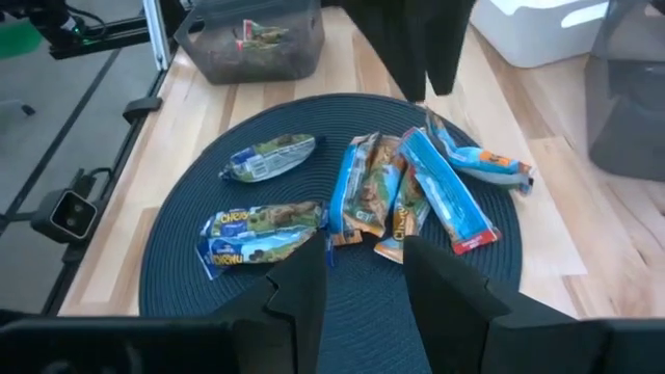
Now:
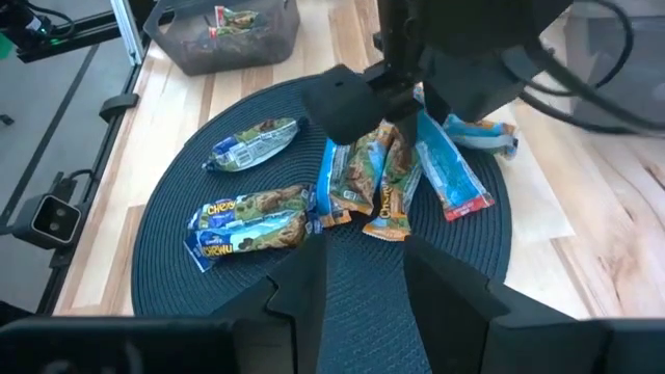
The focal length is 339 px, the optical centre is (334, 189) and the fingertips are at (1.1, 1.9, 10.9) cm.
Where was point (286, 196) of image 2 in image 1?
[299, 212]
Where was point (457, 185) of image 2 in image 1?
[466, 218]
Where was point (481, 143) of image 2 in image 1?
[496, 179]
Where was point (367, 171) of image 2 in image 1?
[381, 194]
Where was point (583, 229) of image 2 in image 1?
[596, 269]
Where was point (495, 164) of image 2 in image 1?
[509, 200]
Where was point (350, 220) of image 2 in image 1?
[361, 241]
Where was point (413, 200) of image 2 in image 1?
[423, 230]
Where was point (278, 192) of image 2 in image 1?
[292, 207]
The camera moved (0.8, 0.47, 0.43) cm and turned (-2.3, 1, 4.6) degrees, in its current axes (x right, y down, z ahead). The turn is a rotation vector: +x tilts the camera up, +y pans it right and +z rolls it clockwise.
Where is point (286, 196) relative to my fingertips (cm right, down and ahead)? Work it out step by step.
Match in image 1: (299, 212)
Lens distortion: small
Corrected for the turn = (299, 212) rotated by (2.3, -1, -4.6) degrees = (295, 201)
Shift in x = 295 − 286 = 9 px, too small to triangulate
Depth ≈ 32.8 cm
Right of the camera = (x − centre x) × depth / focal length = (286 − 334) × 32.8 / 339 = -4.6 cm
Down from the camera = (y − centre y) × depth / focal length = (196 − 189) × 32.8 / 339 = 0.7 cm
Offset = (right, down, depth) − fingertips = (-4.6, 0.7, 32.8) − (1.1, 1.9, 10.9) = (-5.7, -1.2, 21.9) cm
Is that point where the fingertips would close? no
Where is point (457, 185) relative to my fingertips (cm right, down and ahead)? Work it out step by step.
Match in image 1: (466, 218)
Lens distortion: small
Corrected for the turn = (466, 218) rotated by (2.3, -1, -4.6) degrees = (460, 194)
Shift in y = 194 − 185 = 9 px, too small to triangulate
Depth ≈ 29.3 cm
Right of the camera = (x − centre x) × depth / focal length = (457 − 334) × 29.3 / 339 = 10.6 cm
Down from the camera = (y − centre y) × depth / focal length = (185 − 189) × 29.3 / 339 = -0.3 cm
Offset = (right, down, depth) − fingertips = (10.6, -0.3, 29.3) − (1.1, 1.9, 10.9) = (9.5, -2.2, 18.4) cm
Is that point where the fingertips would close? no
